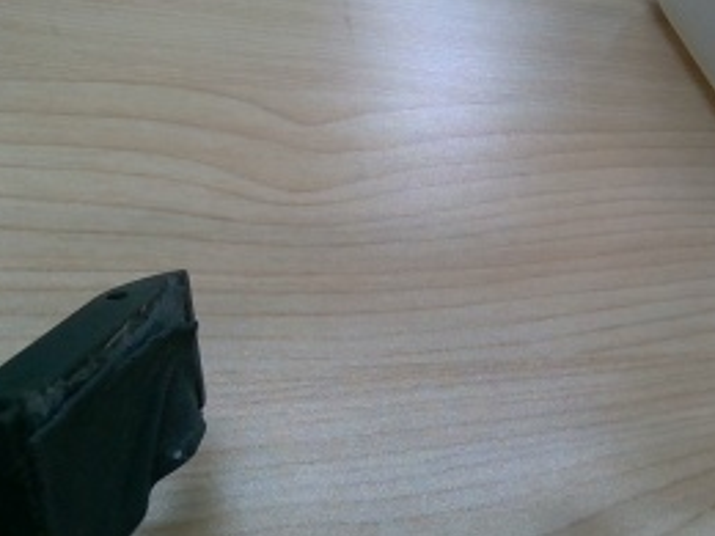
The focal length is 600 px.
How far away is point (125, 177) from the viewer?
0.19m

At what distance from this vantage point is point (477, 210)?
19.3 centimetres

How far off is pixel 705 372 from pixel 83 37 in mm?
234

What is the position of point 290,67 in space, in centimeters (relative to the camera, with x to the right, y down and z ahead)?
(-2.4, -7.4, 22.6)

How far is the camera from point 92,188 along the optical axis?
18.2cm

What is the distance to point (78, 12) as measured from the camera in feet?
0.76

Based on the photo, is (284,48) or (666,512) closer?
(666,512)

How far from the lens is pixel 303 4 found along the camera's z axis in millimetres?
254

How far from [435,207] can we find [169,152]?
0.277 ft

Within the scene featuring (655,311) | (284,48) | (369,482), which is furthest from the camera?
(284,48)

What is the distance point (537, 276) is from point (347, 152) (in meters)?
0.07

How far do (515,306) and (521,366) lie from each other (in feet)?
0.07

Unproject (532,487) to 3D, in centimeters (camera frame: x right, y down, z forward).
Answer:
(4.2, 5.3, 13.8)

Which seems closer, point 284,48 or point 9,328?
point 9,328

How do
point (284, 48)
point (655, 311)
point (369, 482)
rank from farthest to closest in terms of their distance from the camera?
point (284, 48) > point (655, 311) > point (369, 482)

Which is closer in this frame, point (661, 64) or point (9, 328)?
point (9, 328)

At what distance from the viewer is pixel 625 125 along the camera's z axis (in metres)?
0.23

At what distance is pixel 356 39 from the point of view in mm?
242

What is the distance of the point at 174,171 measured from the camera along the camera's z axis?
0.19 meters

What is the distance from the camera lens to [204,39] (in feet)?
0.76

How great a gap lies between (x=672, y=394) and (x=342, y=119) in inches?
5.47

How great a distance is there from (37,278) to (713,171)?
0.759 feet

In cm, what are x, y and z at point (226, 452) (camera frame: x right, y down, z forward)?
(-2.9, 4.2, 13.8)
